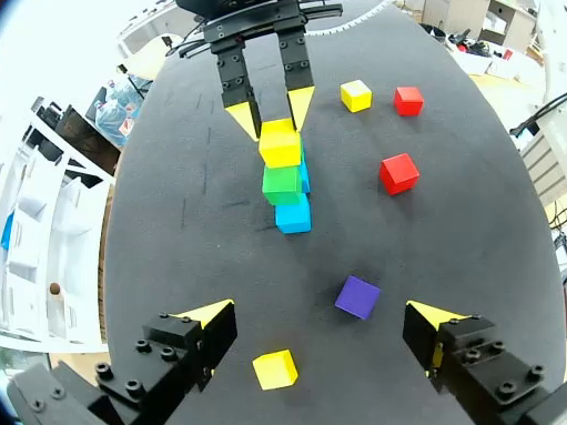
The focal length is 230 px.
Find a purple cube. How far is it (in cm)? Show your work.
Pixel: (357, 295)
Opposite edges: (349, 313), (366, 280)
Apparent size = √((366 − 349)² + (313 − 280)²) = 37 px
Physical size ≈ 3.2 cm
Distance from the camera = focal length × physical size / apparent size = 230 × 3.2 / 37 = 19.9 cm
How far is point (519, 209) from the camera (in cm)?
22.7
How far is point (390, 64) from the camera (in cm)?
32.9
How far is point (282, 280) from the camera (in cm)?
23.0
